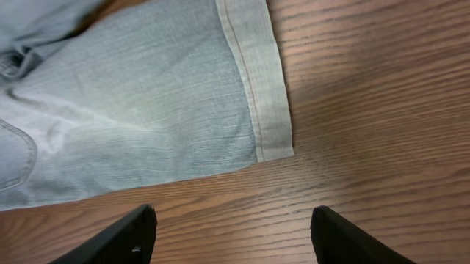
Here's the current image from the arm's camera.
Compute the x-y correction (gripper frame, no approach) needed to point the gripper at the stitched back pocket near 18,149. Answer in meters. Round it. Aligning the claw with the stitched back pocket near 18,149 in the gripper's own frame takes 0.30 meters left and 0.09 meters down.
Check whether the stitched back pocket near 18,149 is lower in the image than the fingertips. No.
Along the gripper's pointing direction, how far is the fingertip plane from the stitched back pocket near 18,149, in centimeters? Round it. Along the gripper's pointing direction, the stitched back pocket near 18,149 lies ahead of the fingertips by 21 centimeters.
